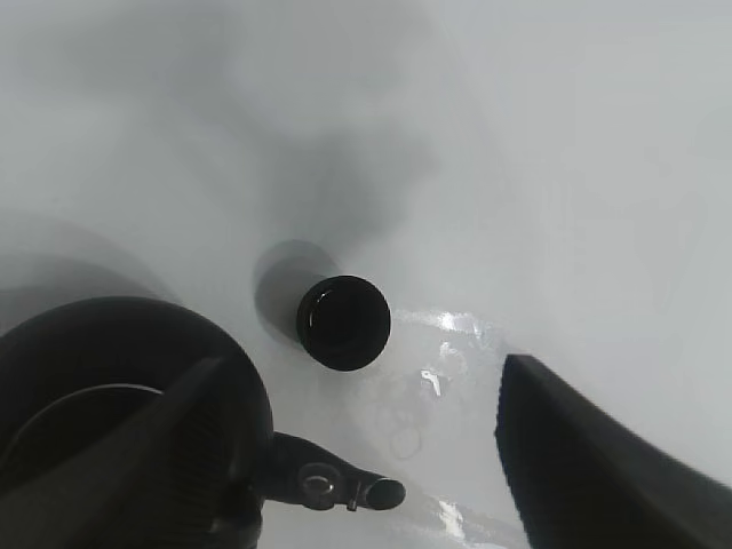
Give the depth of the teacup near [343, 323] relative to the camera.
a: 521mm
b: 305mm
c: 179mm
b

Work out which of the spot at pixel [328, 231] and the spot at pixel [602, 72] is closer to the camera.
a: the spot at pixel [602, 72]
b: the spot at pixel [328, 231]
b

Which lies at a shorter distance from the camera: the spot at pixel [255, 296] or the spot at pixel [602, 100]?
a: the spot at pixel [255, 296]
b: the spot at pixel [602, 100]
a

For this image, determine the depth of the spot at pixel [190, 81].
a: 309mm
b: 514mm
a

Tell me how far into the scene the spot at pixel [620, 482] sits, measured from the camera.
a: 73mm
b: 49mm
a

